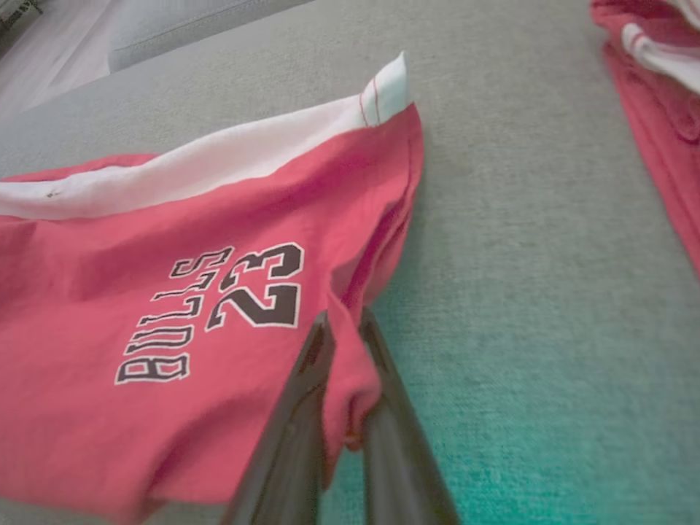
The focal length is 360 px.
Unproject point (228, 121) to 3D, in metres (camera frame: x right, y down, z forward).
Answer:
(-0.070, -0.081, 0.212)

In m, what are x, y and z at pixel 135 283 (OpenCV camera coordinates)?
(-0.085, 0.008, 0.139)

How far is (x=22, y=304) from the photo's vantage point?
0.453 feet

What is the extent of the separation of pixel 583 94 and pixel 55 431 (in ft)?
0.747

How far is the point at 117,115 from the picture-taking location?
266 mm

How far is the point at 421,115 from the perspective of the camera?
0.561 feet

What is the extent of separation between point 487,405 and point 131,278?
0.138m

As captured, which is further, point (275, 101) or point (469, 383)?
point (275, 101)

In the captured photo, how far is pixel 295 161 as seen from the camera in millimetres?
143

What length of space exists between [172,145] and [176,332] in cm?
14.5

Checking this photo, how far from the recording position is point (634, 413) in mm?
97

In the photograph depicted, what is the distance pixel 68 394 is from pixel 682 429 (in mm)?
177

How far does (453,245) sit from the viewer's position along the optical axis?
0.436 ft

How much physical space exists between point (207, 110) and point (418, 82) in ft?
0.422

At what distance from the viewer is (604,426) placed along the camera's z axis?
0.318 ft

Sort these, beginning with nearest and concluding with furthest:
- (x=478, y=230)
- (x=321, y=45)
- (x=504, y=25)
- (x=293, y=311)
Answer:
(x=293, y=311) < (x=478, y=230) < (x=504, y=25) < (x=321, y=45)

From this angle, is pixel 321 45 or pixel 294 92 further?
pixel 321 45

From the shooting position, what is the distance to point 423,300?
0.413 ft

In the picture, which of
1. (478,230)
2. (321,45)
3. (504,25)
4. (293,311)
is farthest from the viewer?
(321,45)

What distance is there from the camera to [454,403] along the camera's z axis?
0.108 m

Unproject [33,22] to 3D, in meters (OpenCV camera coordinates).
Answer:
(-2.045, -1.560, 2.271)

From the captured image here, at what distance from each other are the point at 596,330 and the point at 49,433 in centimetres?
16.8
